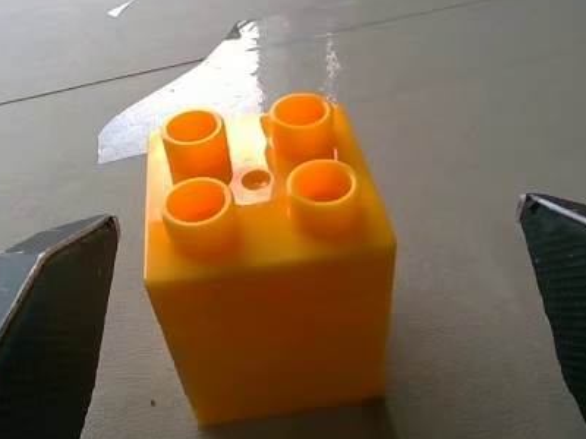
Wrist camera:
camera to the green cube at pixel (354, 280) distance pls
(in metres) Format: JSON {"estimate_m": null}
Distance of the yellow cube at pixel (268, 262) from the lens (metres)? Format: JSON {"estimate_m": 0.075}
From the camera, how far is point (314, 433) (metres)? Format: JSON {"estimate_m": 0.096}
